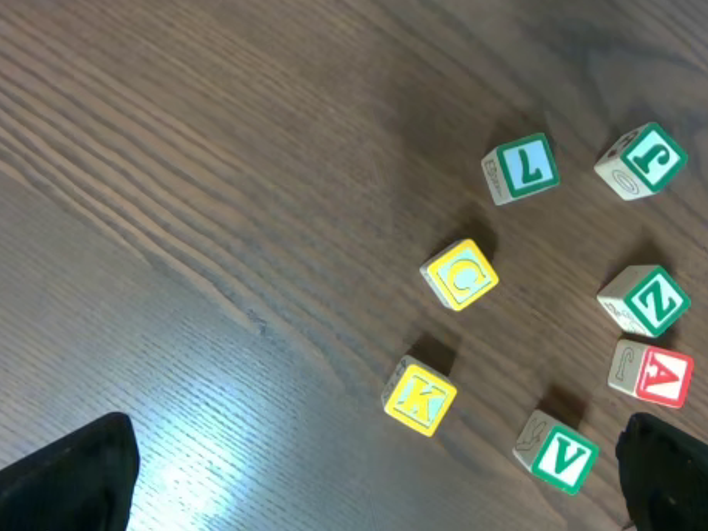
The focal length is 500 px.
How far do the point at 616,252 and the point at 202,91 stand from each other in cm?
27.0

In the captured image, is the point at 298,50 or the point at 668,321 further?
the point at 298,50

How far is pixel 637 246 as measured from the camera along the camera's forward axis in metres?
0.303

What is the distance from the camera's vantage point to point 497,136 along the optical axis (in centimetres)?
30.4

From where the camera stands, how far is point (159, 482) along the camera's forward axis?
0.969 feet

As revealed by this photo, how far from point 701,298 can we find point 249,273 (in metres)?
0.280

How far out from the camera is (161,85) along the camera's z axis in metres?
0.302

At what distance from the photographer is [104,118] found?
0.987ft

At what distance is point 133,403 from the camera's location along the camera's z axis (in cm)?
29.6

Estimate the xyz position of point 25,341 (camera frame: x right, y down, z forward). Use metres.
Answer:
(-0.190, 0.044, 0.296)

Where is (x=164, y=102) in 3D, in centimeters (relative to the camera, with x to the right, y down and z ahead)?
(-11.2, -9.7, 30.2)

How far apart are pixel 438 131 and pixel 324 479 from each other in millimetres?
219

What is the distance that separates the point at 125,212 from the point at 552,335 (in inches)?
10.48

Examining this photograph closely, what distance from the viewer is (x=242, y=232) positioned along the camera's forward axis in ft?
0.984

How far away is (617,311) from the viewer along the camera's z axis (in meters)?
0.287

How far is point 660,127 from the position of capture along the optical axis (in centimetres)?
30.6

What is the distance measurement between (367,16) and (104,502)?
0.296m

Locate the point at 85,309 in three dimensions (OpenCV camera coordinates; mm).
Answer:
(-156, 26, 297)

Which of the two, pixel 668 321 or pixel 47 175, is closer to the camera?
pixel 668 321

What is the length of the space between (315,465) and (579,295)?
0.622 ft
